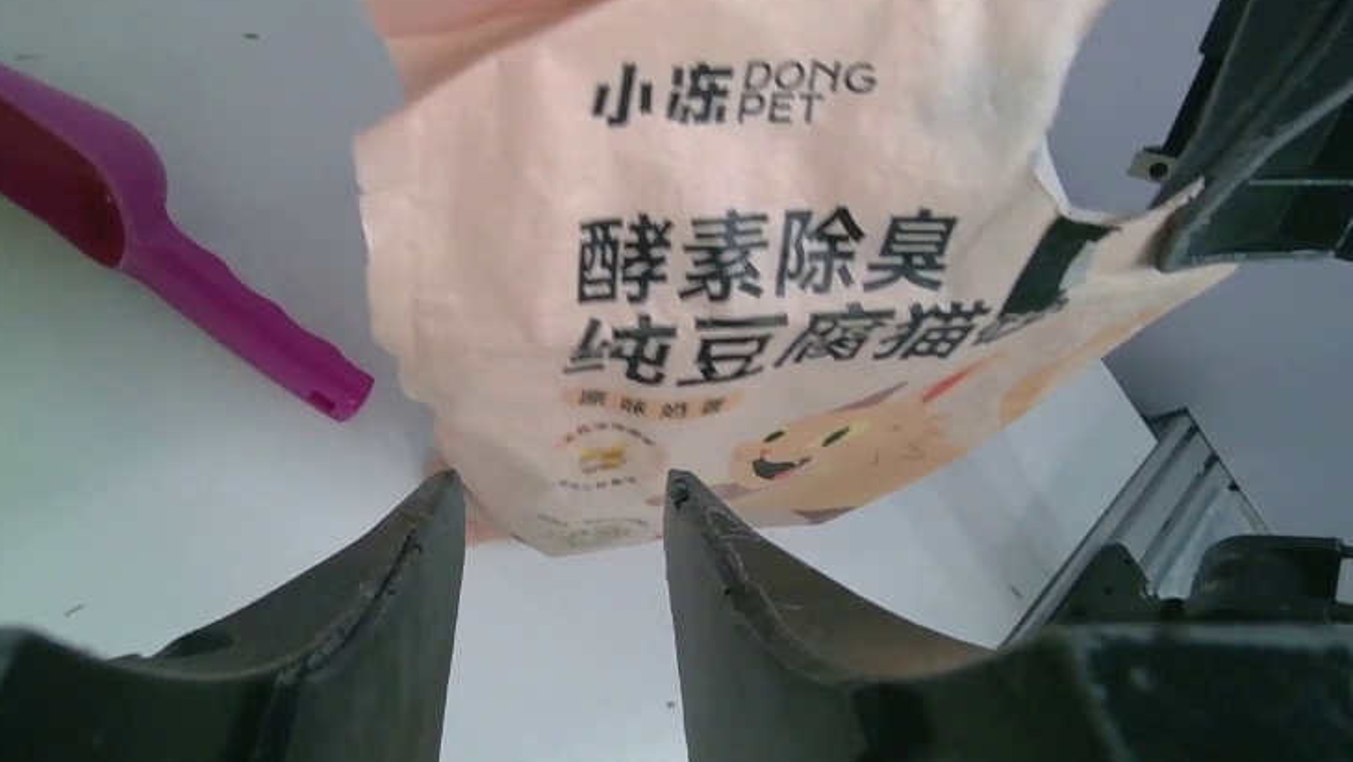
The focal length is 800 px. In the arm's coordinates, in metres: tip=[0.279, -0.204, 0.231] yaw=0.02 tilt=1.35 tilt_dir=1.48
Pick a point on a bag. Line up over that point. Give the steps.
Bag: pixel (716, 212)
Where the gripper would land: (339, 640)
Gap right in the image ≈ 0.037 m
Gap up in the image ≈ 0.072 m
Image right, in the arm's axes = (cos(yaw), sin(yaw)) = (cos(0.02), sin(0.02)) = (1.000, 0.020)
Image up, in the arm's axes = (-sin(yaw), cos(yaw)) = (-0.020, 1.000)
Move = gap right × image right + gap up × image up = 0.037 × (1.000, 0.020) + 0.072 × (-0.020, 1.000) = (0.036, 0.073) m
Goal = tip + move = (0.279, -0.204) + (0.036, 0.073) = (0.315, -0.131) m
Distance to move = √(0.036² + 0.073²) = 0.081 m
Lined up before moving (within 0.02 m)? 0.081 ≥ 0.02, so no
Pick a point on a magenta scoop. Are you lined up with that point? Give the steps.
Magenta scoop: pixel (39, 145)
Where the gripper would land: (339, 640)
Gap right in the image ≈ -0.143 m
Gap up in the image ≈ 0.167 m
Image right, in the arm's axes = (cos(yaw), sin(yaw)) = (cos(0.02), sin(0.02)) = (1.000, 0.020)
Image up, in the arm's axes = (-sin(yaw), cos(yaw)) = (-0.020, 1.000)
Move = gap right × image right + gap up × image up = -0.143 × (1.000, 0.020) + 0.167 × (-0.020, 1.000) = (-0.146, 0.164) m
Goal = tip + move = (0.279, -0.204) + (-0.146, 0.164) = (0.133, -0.040) m
Distance to move = √((-0.146)² + 0.164²) = 0.220 m
Lined up (within 0.02 m)? 0.220 ≥ 0.02, so no
